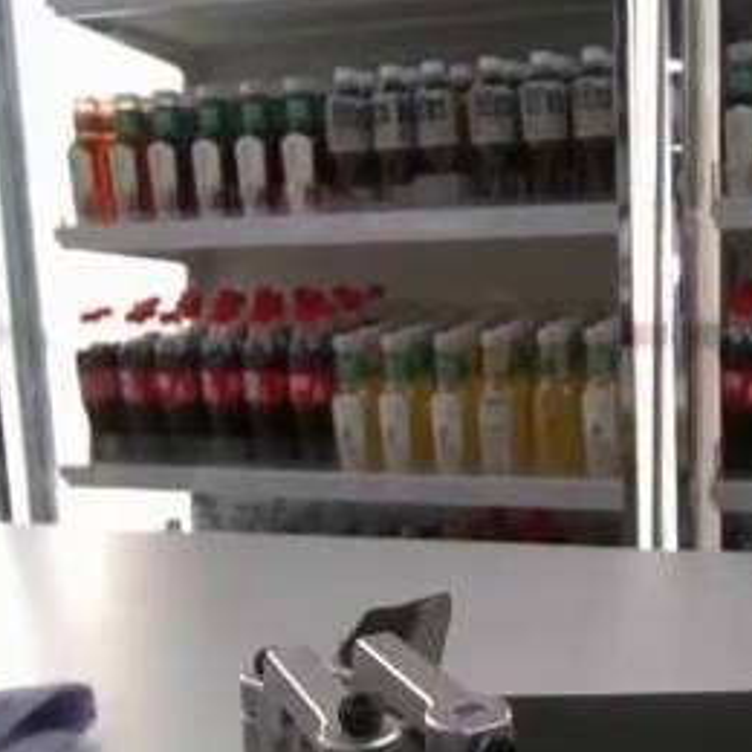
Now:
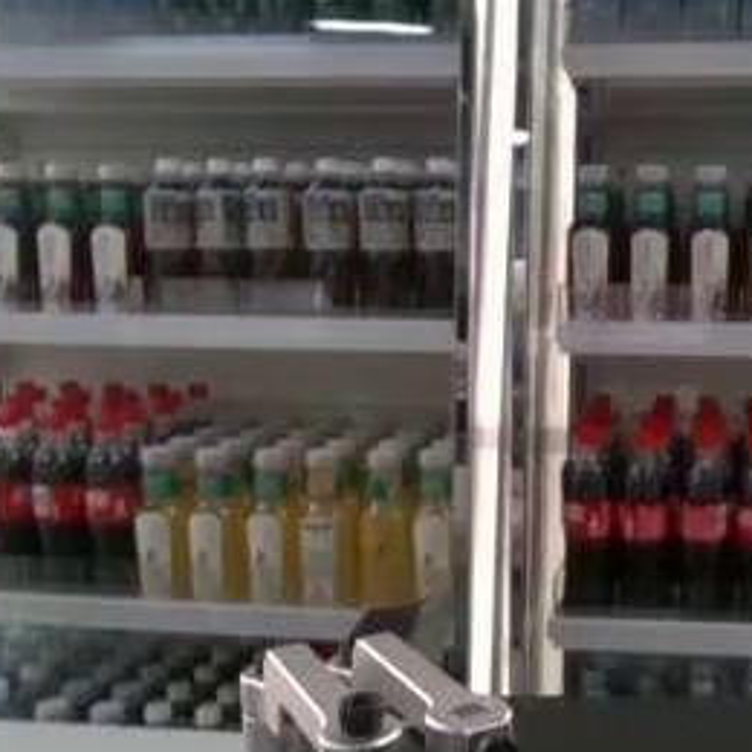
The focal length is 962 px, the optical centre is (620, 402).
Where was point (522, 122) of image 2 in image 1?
[669, 6]
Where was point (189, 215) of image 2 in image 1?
[366, 119]
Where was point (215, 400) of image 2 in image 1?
[396, 293]
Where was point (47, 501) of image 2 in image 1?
[256, 387]
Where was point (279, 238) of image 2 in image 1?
[447, 135]
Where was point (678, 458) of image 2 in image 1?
out of view
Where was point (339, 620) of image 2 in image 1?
[518, 486]
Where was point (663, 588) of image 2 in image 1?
out of view
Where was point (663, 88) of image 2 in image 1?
out of view
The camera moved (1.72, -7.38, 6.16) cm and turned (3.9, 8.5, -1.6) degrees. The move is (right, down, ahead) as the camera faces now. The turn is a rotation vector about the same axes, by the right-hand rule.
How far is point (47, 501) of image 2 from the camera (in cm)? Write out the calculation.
Same point in image 1: (256, 387)
Lens distortion: small
Corrected for the turn = (256, 387) rotated by (-3.9, -8.5, 1.6) degrees = (81, 441)
Parallax in y = 441 - 501 = -60 px
Pixels from centre = 441 - 402 = 39 px
Depth = (focal length · move down - pixels from centre · move ahead) / parallax = (962 · (-7.38) - 39 · 6.16) / (-60) = (-7099.56 - 240.24) / (-60) = -7339.8 / (-60) = 122.3 cm
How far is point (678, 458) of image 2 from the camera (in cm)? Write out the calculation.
Same point in image 1: out of view, so can't triangulate
Depth ≈ 120.6 cm
